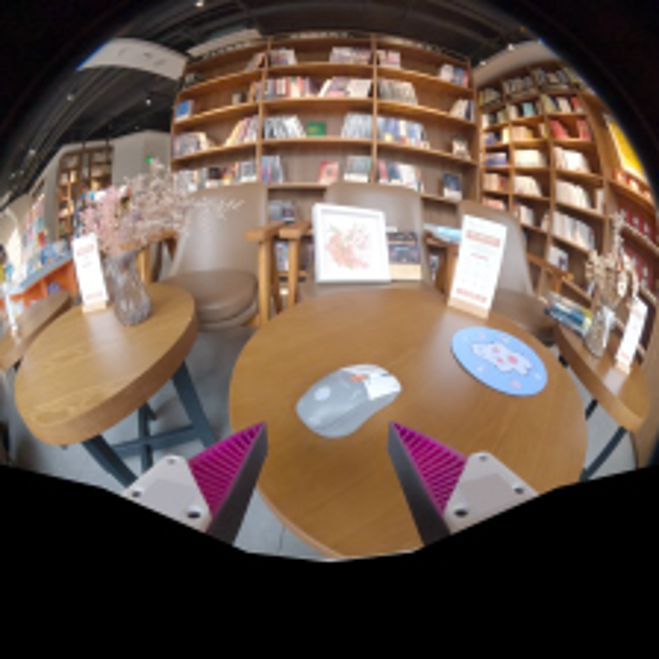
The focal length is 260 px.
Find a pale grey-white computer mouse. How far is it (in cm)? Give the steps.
Pixel: (348, 389)
Opposite edges: (330, 375), (364, 419)
Apparent span = sqrt((364 - 330)^2 + (419 - 375)^2) = 56 px
Real span ≈ 6.2 cm
Depth = focal length * real span / apparent span = 260 * 6.2 / 56 = 28.8 cm
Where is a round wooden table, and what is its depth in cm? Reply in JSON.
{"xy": [310, 472], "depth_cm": 21.3}
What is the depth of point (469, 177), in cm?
166.6
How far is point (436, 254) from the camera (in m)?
2.052
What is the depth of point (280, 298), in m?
1.419
